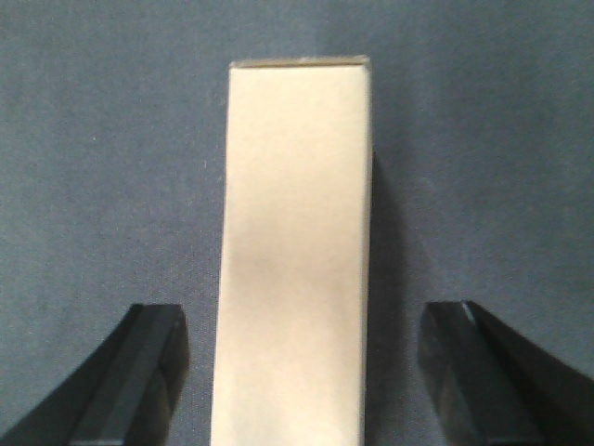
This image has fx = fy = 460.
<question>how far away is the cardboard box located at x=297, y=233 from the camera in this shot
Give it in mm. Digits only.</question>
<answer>149</answer>
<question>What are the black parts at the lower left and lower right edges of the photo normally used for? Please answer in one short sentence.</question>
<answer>They are normally used for grasping and holding objects.</answer>
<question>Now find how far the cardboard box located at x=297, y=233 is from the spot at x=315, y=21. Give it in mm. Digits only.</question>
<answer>229</answer>
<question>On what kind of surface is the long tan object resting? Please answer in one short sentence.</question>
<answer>The long tan object is resting on a dark, bluish-grey surface.</answer>
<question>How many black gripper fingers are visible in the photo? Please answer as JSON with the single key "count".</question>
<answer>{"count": 2}</answer>
